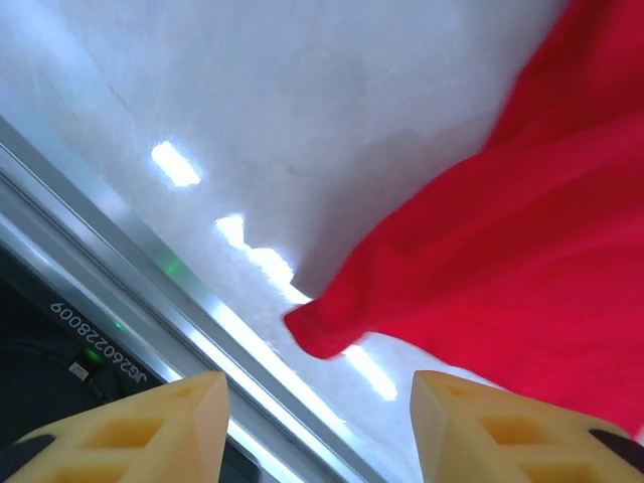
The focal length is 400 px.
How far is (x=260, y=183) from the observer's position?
5.50 inches

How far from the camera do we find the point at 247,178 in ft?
0.457

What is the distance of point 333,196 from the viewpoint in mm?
141

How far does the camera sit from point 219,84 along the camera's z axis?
12.9 cm

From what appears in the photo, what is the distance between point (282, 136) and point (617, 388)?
171 mm

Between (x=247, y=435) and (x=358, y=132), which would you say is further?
(x=247, y=435)

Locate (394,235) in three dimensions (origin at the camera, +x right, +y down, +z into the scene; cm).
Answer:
(2.7, -0.2, 13.8)

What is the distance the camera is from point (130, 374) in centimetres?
16.6

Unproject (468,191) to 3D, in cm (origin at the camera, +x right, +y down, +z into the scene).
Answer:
(5.1, -1.7, 13.1)

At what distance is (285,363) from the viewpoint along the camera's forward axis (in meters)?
0.165

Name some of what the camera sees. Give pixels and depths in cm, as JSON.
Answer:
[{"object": "red cloth", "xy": [523, 251], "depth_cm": 13.3}]

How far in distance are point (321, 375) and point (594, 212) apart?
0.117 meters

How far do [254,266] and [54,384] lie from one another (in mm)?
83

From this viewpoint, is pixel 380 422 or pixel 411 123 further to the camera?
pixel 380 422

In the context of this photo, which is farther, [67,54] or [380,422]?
[380,422]

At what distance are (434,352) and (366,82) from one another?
0.108 m

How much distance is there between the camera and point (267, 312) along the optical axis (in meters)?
0.157

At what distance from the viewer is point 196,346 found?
0.585ft
